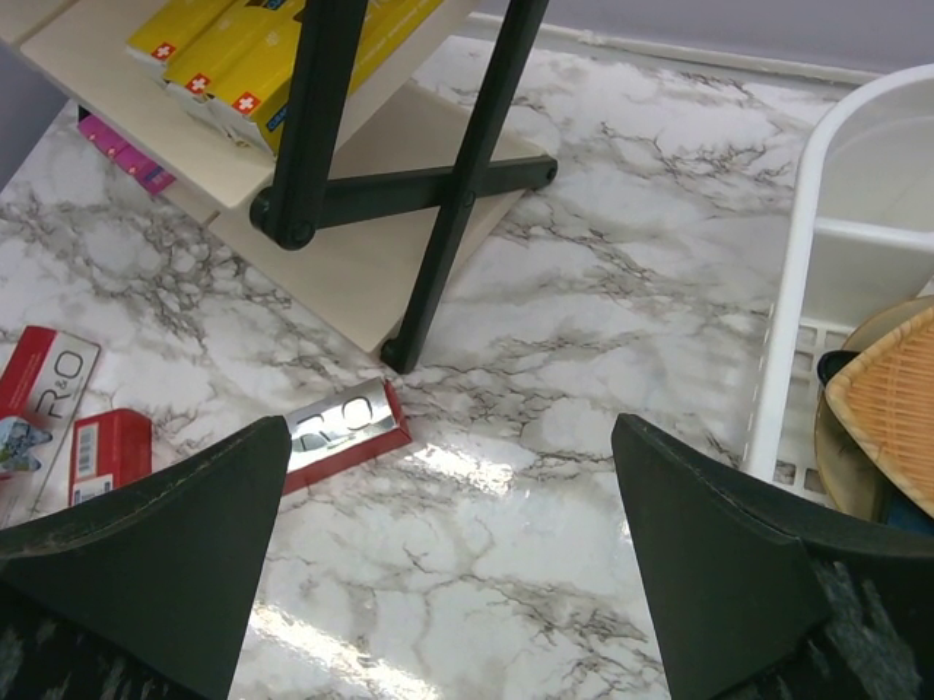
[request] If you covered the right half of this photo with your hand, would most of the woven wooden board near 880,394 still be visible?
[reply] no
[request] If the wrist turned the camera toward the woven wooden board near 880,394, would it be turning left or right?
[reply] right
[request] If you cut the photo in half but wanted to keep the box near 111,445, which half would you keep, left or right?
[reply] left
